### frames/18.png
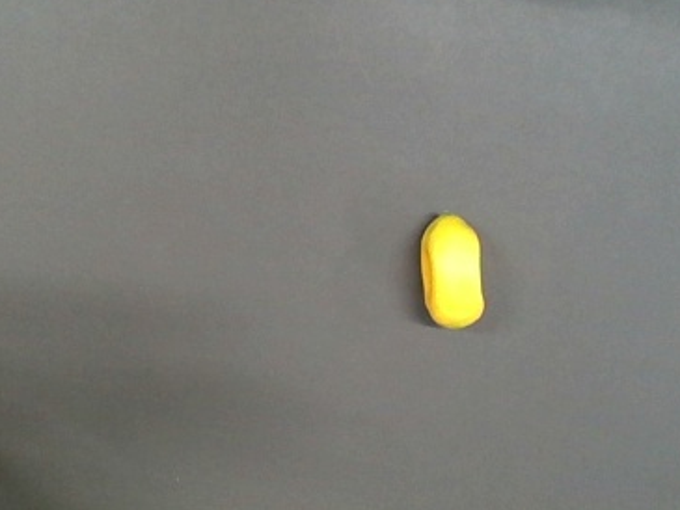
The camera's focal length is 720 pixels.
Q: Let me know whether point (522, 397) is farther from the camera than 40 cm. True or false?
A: true
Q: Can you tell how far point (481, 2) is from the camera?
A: 54.1 cm
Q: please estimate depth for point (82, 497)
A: 60.4 cm
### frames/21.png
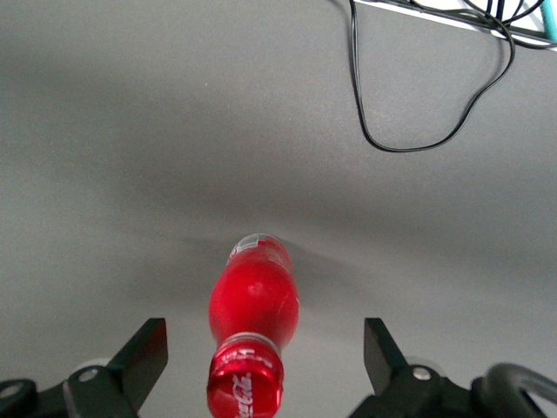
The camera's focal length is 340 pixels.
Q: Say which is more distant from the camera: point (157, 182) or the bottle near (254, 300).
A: point (157, 182)
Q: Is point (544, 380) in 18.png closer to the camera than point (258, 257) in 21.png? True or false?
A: false
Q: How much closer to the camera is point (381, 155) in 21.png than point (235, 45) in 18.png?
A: 24.8 cm
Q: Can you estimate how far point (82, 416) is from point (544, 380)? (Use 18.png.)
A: 38.6 cm
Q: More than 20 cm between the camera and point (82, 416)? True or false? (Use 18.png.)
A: true
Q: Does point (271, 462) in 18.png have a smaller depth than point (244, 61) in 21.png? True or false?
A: false
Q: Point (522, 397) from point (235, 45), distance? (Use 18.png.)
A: 35.9 cm
